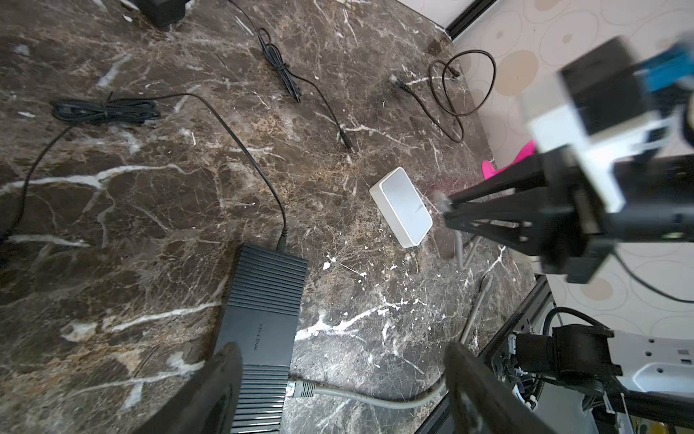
Query: Which one is closer up, the point at x=58, y=367 or the point at x=187, y=128?
Result: point at x=58, y=367
Query: Which one is closer up, the point at x=393, y=84 or the black switch at x=263, y=311?
Result: black switch at x=263, y=311
Query: Which one is closer up, the point at x=351, y=371 or the point at x=224, y=377?
Result: point at x=224, y=377
Query: Which one is closer up, the point at x=244, y=73 or the point at x=270, y=255?
Result: point at x=270, y=255
Query: If you stretched a string from the black switch at x=263, y=311 straight to the point at x=244, y=73, how long would it be, in inches? Digits only.
Result: 10
Query: How far is it from the point at x=187, y=128 over to the point at x=58, y=367, in inches? Digits only.
Result: 8
Query: Work out how far the point at x=351, y=371 is from the point at x=393, y=84. Report lengths in inches. Digits only.
Result: 18
